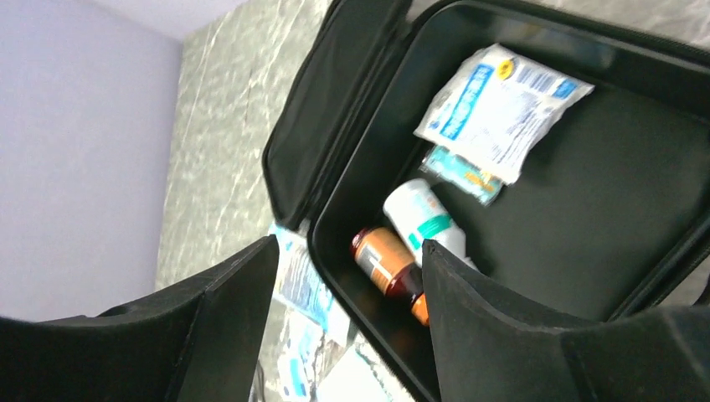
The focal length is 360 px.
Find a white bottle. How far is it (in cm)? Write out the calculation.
Position in the image: (420, 218)
Edge pixels: (407, 245), (450, 217)
Size in pixels = √((450 − 407)² + (245 − 217)²) = 51 px
True size ≈ 4.3 cm
Distance from the camera = focal length × true size ÷ size in pixels = 360 × 4.3 ÷ 51 = 30.4 cm
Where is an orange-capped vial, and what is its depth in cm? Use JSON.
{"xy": [383, 255], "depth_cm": 32.4}
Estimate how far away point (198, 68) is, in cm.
71.5
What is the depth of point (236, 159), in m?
0.590
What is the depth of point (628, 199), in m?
0.246
